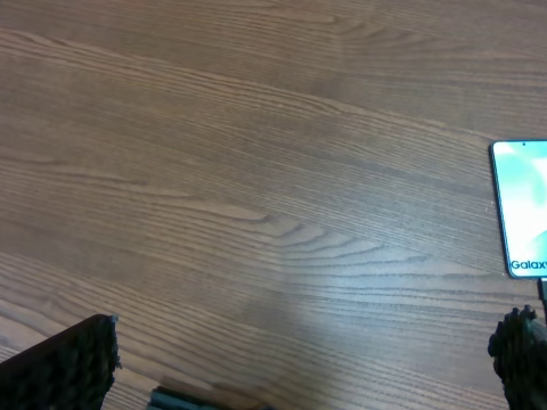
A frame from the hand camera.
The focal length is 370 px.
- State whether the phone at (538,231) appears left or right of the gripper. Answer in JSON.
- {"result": "right"}
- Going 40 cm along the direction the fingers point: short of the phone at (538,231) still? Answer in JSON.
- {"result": false}
